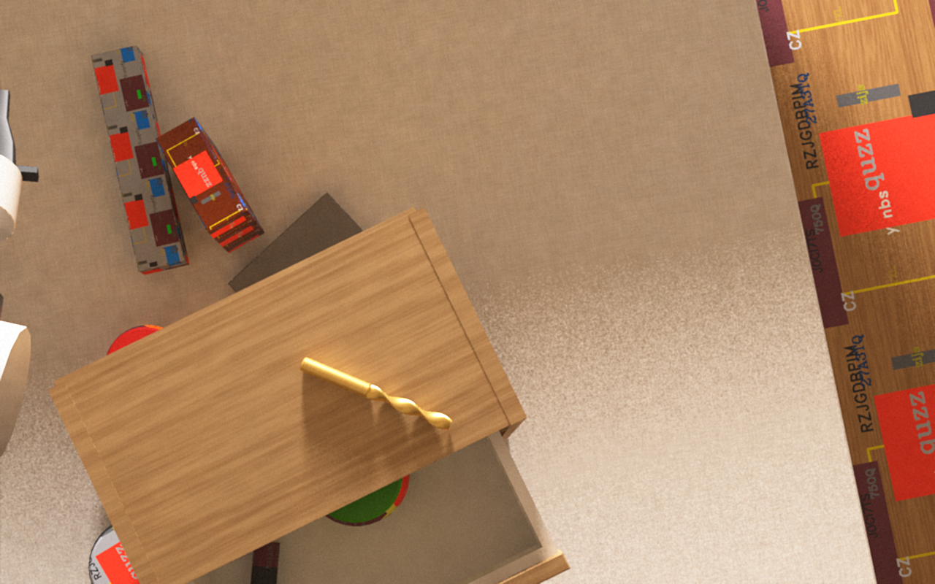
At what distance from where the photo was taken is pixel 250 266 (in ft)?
7.286

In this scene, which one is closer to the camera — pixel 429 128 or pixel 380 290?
pixel 380 290

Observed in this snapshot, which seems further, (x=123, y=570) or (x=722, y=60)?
(x=722, y=60)

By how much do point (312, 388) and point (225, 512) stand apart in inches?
3.88

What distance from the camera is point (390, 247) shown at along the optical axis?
1.577 metres

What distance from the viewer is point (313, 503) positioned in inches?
61.56

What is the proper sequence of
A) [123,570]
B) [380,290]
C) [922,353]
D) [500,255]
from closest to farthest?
[380,290]
[123,570]
[500,255]
[922,353]

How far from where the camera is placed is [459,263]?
224.6 cm

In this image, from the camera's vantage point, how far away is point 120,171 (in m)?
2.210

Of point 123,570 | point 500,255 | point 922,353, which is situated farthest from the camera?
point 922,353

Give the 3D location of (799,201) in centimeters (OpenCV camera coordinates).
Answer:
(43.1, -11.8, 309.8)

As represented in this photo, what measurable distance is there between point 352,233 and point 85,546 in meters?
0.383

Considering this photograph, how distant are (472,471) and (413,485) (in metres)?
0.044

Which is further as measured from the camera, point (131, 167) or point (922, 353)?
point (922, 353)

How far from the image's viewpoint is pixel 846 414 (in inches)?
121.10

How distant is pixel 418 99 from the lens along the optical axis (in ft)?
7.411

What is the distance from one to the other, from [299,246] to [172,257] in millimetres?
118

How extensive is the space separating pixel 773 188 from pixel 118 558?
0.700 m

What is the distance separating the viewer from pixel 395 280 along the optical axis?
1.576m

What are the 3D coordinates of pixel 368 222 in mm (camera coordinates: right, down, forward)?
(-93, -66, 2249)

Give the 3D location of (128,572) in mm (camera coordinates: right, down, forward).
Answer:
(-296, 246, 2090)

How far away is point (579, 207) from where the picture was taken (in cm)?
225.1

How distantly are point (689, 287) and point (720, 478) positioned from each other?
182 mm
